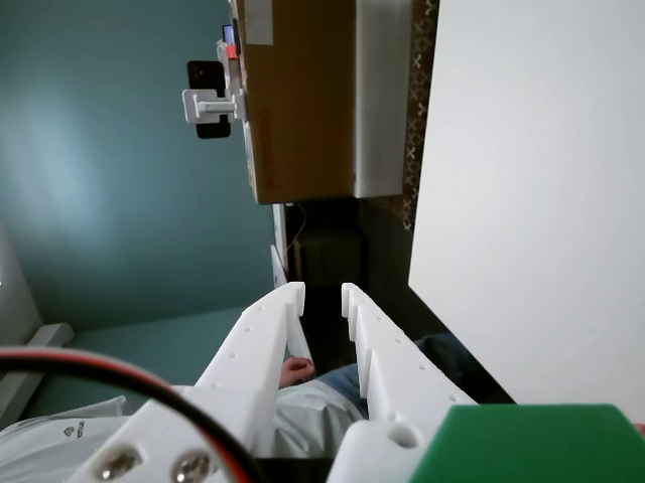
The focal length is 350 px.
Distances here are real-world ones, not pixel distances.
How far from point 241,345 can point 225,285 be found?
9.437ft

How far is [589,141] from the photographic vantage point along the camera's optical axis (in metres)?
0.237

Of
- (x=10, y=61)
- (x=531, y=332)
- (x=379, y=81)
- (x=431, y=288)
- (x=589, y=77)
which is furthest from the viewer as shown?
(x=10, y=61)

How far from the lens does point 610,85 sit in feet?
0.713

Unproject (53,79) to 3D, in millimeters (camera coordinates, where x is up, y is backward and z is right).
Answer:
(988, -2059, -1586)

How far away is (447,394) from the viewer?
0.273ft

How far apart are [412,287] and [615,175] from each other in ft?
1.109

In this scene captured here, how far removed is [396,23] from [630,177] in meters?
0.609

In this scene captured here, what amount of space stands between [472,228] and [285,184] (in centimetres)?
49.5

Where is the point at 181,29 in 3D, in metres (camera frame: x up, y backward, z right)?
(1.311, -2.118, -0.840)

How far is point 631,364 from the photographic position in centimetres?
22.9

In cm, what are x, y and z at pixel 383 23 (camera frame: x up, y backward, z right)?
(43.0, -67.7, 12.0)

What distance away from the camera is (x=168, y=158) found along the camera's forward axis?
2361mm

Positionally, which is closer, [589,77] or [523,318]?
[589,77]

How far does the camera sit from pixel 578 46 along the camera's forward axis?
0.762 ft

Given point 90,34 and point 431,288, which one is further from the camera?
point 90,34

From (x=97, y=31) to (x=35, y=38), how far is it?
0.344 meters

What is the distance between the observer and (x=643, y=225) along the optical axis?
8.32 inches

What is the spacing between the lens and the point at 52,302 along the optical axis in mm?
2623

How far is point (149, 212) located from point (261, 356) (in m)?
2.656

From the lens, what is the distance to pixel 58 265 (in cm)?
250.1

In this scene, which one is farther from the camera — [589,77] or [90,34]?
[90,34]

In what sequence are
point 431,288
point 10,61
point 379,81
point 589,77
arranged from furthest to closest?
point 10,61, point 379,81, point 431,288, point 589,77
